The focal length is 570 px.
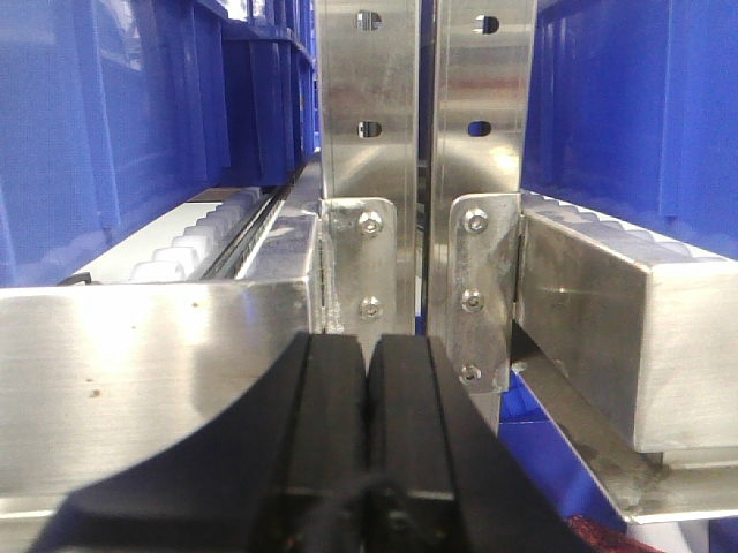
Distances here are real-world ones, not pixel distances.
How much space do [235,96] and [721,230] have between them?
20.68 inches

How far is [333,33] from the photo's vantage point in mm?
266

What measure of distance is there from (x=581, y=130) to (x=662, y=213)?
0.133m

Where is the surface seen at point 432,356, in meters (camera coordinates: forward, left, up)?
(0.103, -0.014, -0.019)

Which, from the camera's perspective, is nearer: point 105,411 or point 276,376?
point 276,376

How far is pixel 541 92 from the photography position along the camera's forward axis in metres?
0.509

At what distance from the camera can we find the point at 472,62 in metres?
0.254

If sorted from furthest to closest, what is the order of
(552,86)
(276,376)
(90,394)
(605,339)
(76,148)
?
(552,86) > (76,148) > (605,339) > (90,394) > (276,376)

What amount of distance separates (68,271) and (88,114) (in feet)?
0.257

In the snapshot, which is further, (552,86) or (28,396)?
(552,86)

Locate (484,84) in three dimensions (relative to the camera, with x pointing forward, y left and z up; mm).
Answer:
(259, -58, 75)

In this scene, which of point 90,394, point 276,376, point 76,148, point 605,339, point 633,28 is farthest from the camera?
point 633,28

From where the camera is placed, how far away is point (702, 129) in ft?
1.031

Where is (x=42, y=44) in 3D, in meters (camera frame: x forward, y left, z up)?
(0.247, 0.135, 0.089)

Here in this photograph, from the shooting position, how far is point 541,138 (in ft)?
1.703

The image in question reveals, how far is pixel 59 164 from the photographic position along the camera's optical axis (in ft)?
0.867

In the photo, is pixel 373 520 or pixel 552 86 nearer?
pixel 373 520

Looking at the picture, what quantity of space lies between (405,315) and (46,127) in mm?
195

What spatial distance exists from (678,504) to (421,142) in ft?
0.620

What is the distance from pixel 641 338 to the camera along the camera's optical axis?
0.191 m

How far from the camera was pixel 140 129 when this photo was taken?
351mm

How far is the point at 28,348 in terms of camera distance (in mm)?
173

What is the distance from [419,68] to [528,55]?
2.25 inches
